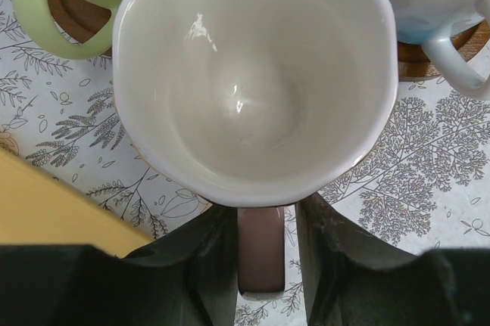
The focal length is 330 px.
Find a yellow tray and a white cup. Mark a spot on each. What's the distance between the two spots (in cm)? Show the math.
Yellow tray: pixel (14, 207), depth ≈ 20.8 cm
White cup: pixel (254, 47), depth ≈ 12.4 cm
Difference across the image ≈ 17.8 cm
Depth difference = 20.8 - 12.4 = 8.4 cm
Total distance = √(difference across the image² + depth difference²) = √(17.8² + 8.4²) = 19.7 cm
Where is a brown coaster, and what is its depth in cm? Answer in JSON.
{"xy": [417, 69], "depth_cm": 20.2}
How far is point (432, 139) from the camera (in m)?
0.21
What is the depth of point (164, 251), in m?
0.07
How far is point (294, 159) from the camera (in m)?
0.11
